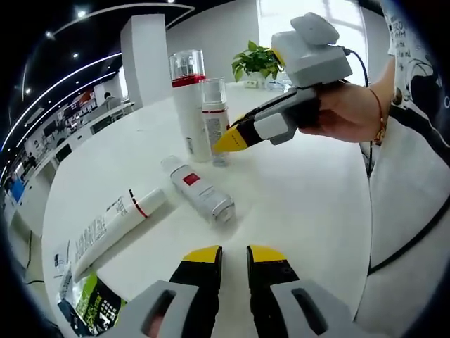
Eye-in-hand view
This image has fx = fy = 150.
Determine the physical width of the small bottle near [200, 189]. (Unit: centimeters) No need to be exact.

Roughly 3 cm

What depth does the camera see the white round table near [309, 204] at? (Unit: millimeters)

Roughly 152 mm

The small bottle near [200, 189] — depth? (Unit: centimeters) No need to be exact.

Roughly 14 cm

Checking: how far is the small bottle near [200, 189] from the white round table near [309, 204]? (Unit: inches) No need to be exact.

Roughly 5 in

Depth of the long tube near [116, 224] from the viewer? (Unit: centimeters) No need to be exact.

Roughly 12 cm

